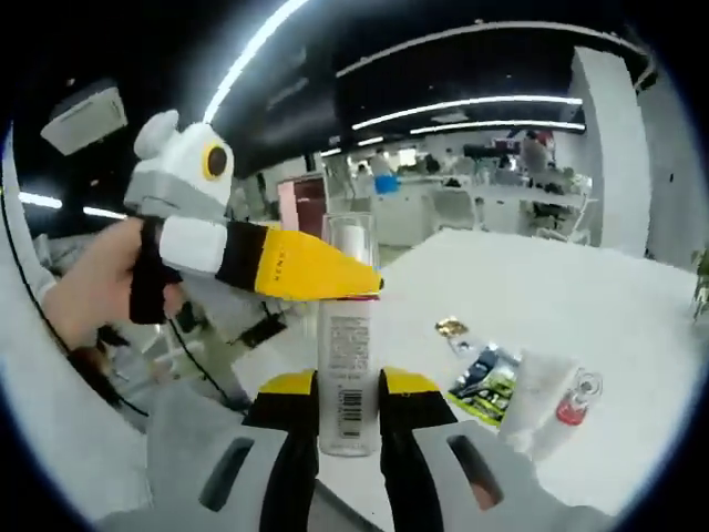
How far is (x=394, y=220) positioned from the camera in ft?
9.41

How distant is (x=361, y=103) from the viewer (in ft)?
12.37

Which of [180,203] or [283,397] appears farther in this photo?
[180,203]

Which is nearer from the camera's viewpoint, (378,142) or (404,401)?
(404,401)

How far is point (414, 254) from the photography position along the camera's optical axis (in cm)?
93.7

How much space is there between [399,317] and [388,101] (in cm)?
459.8

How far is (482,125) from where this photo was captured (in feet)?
12.59

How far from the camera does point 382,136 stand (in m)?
4.96

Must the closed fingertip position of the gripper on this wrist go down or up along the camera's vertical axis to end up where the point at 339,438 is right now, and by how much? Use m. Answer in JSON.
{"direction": "down", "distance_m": 0.023}

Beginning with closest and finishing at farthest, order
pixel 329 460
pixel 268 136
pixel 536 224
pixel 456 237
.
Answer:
1. pixel 329 460
2. pixel 268 136
3. pixel 456 237
4. pixel 536 224

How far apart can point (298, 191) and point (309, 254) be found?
0.70m

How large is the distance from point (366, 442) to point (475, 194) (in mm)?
2688

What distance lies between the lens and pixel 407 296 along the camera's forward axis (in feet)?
2.15

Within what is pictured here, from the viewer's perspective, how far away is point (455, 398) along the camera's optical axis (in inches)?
12.42

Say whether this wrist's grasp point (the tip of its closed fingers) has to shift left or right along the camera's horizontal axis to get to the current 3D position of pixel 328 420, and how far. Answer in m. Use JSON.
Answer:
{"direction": "left", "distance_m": 0.021}

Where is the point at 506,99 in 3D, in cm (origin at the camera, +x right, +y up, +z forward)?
(306.4, 331.2, 293.7)

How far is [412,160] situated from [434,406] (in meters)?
5.57

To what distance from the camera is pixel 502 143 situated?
3.68 metres

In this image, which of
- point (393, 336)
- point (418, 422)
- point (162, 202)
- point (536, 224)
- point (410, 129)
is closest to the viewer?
point (418, 422)

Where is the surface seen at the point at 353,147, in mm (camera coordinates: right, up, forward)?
(75, 2859, 5107)

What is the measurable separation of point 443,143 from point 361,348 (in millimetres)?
5736

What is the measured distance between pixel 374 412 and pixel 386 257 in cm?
284.4

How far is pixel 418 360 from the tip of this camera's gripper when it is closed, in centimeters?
34.5

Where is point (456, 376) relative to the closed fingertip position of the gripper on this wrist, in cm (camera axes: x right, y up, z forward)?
(18.0, -14.0, 23.3)

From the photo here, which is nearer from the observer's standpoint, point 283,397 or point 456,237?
point 283,397

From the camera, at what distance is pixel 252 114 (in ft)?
2.12

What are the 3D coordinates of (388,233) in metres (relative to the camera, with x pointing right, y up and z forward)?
(0.492, 0.452, 3.046)
